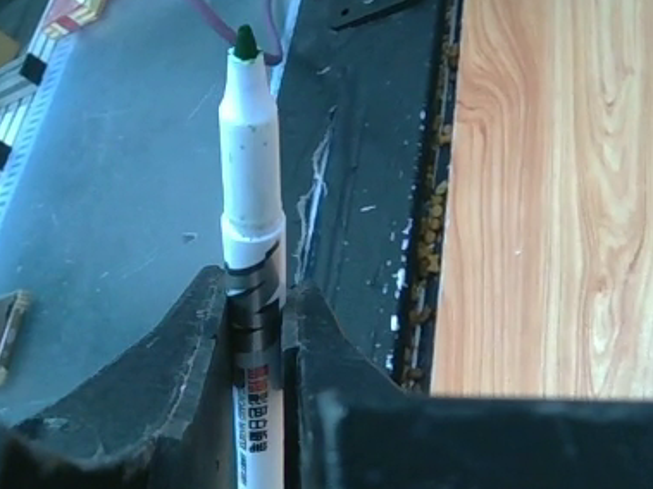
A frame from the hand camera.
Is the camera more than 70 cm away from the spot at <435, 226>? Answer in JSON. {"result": false}
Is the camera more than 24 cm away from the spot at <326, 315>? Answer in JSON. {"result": false}
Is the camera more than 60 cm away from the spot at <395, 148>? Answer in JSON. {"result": false}
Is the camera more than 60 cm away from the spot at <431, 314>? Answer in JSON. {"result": false}
